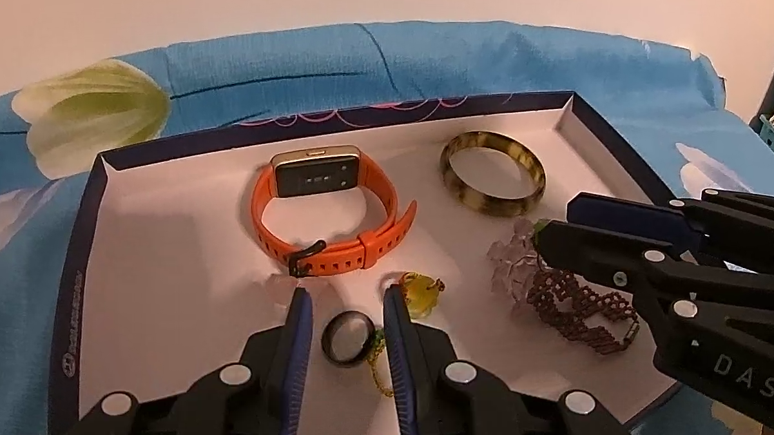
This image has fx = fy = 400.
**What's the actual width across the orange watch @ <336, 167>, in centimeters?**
6.7 cm

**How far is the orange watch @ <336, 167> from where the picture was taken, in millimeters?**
189 mm

